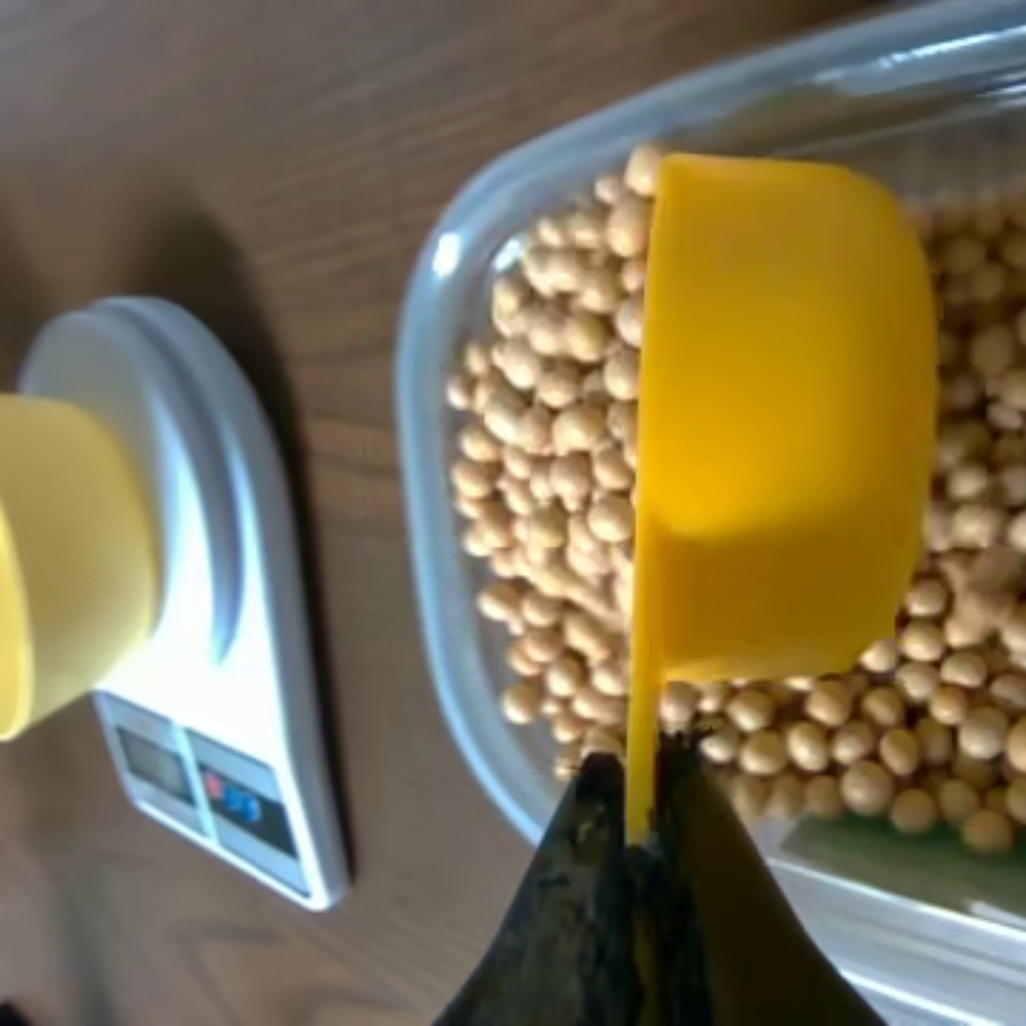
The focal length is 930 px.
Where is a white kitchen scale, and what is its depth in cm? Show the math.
Pixel: (206, 699)
Edges: (120, 296), (258, 879)
Size in the image = √((258 - 120)² + (879 - 296)²) = 599 px
True size ≈ 22.3 cm
Depth = focal length × true size / size in the image = 930 × 22.3 / 599 = 34.6 cm
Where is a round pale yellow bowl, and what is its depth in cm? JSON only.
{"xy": [15, 508], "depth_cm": 26.6}
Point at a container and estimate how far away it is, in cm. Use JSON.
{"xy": [953, 95], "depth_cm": 10.4}
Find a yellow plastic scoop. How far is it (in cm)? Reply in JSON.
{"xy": [788, 354], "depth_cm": 9.4}
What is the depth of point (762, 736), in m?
0.143
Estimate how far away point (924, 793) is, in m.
0.134
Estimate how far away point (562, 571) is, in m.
0.154
